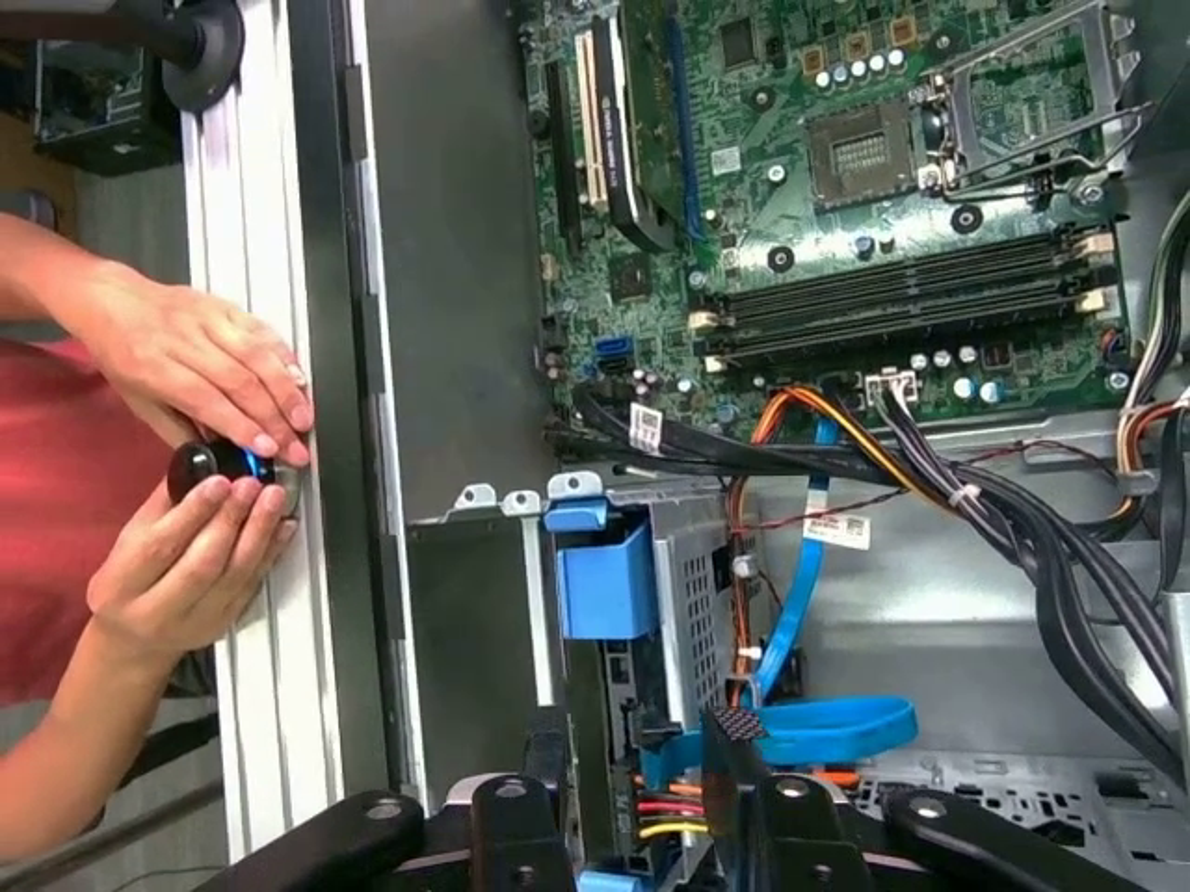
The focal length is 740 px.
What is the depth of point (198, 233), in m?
0.518
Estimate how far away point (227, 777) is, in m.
0.493
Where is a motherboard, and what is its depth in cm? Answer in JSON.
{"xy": [845, 196], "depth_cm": 31.7}
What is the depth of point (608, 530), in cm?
21.6
